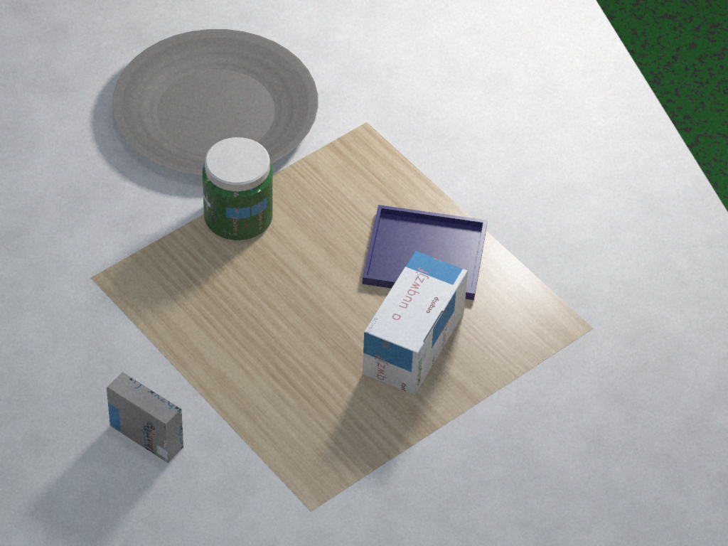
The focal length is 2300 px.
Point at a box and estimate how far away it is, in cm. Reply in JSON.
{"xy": [145, 416], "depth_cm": 247.1}
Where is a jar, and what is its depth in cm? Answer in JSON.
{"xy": [237, 189], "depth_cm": 264.8}
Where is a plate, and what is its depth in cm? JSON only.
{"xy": [213, 97], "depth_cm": 286.6}
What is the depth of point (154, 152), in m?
2.784
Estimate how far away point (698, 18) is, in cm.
393.6
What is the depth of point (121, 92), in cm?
284.4
